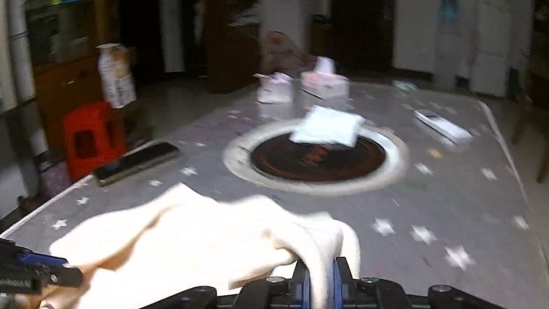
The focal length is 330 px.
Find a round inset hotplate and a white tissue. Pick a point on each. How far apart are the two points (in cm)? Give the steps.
Round inset hotplate: at (262, 157), depth ~ 54.7 cm
White tissue: at (324, 125), depth ~ 66.4 cm
Gap across the image ~ 12.9 cm
Depth gap = 66.4 - 54.7 = 11.7 cm
Distance = sqrt(gap across the image**2 + depth gap**2) = sqrt(12.9**2 + 11.7**2) = 17.4 cm
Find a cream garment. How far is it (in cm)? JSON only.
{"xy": [142, 255], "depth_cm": 29.4}
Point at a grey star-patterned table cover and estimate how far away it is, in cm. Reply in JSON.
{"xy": [451, 223], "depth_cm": 37.6}
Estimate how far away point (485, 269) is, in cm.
30.4
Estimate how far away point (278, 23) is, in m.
3.970
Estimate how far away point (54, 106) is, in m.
1.553
